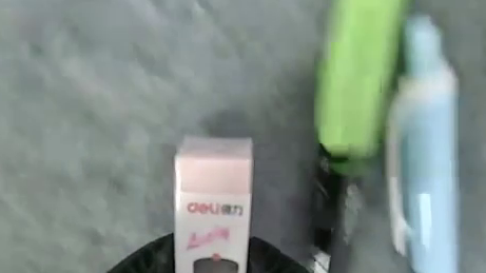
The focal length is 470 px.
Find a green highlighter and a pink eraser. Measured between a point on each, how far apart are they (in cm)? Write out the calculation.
Green highlighter: at (362, 51), depth ≈ 10.3 cm
Pink eraser: at (211, 261), depth ≈ 11.3 cm
Offset in the image plane ≈ 5.8 cm
Depth offset = 11.3 − 10.3 = 1.0 cm
Straight-line distance = √(offset in the image plane² + depth offset²) = √(5.8² + 1.0²) = 5.9 cm
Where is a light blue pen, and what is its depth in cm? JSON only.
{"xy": [425, 198], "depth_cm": 11.8}
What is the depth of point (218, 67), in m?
0.113
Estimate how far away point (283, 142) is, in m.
0.120
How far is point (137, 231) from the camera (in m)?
0.135
